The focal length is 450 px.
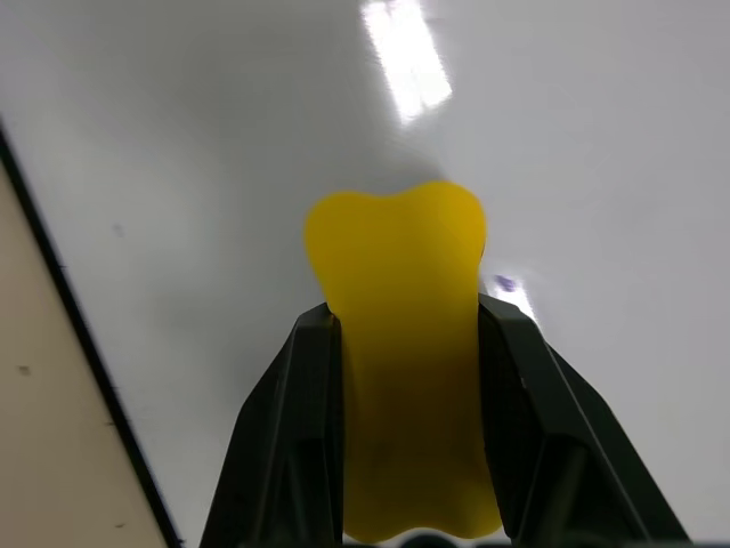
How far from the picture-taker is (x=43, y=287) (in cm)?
11.6

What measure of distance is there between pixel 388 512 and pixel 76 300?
9.5 cm

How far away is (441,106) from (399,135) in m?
0.01

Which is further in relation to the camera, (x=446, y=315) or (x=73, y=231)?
(x=73, y=231)

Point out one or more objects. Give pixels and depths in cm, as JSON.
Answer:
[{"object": "yellow eraser", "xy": [399, 341], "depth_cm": 8.0}]

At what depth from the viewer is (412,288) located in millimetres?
80

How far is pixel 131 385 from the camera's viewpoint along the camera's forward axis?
121 mm

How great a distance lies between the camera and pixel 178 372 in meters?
0.12

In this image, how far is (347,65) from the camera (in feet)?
0.34

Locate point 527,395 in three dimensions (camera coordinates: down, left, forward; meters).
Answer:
(0.017, -0.024, 0.064)

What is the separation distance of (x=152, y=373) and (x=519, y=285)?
9.8cm

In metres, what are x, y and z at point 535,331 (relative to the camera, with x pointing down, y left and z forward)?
(0.009, -0.029, 0.073)

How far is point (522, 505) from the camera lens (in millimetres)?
66

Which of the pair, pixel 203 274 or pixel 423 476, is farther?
pixel 203 274

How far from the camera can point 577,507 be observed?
0.06 meters

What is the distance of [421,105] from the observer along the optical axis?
10.4 cm

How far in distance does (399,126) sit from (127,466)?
0.12 m
